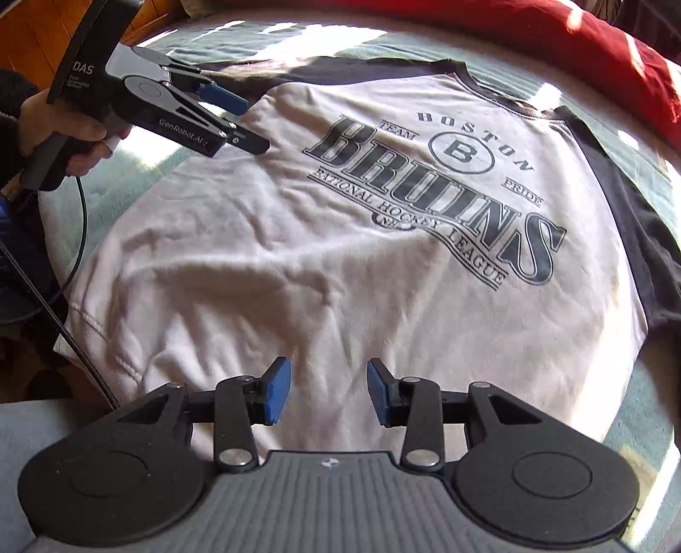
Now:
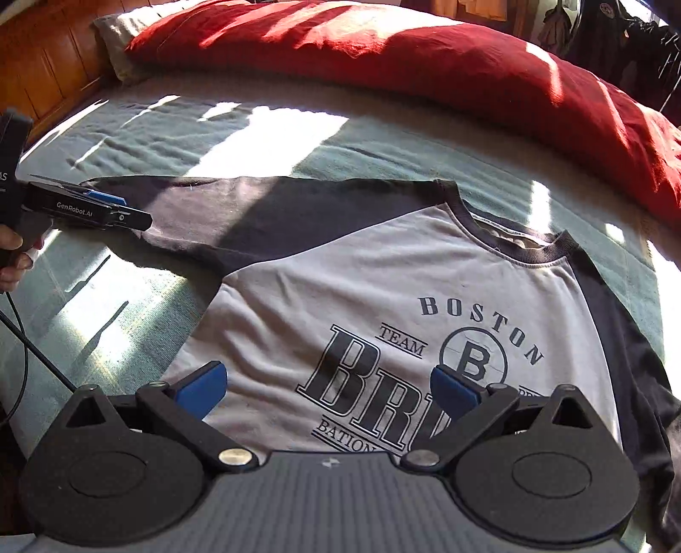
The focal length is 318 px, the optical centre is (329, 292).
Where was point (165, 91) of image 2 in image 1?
[231, 19]
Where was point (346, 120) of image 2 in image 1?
[384, 32]
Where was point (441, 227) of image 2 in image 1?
[447, 84]
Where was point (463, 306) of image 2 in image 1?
[456, 122]
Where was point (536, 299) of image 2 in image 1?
[528, 135]
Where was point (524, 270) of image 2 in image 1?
[519, 118]
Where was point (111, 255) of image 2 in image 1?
hidden
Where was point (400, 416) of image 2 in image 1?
[387, 171]
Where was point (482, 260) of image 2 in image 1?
[479, 104]
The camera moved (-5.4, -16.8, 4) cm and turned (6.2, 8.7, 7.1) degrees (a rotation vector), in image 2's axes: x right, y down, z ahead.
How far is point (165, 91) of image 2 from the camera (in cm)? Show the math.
Same point in image 1: (231, 19)
Lens distortion: too large to triangulate
Estimated depth: about 64.5 cm
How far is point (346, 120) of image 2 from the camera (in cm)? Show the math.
Same point in image 1: (384, 32)
Lens distortion: too large to triangulate
Estimated depth: about 46.8 cm
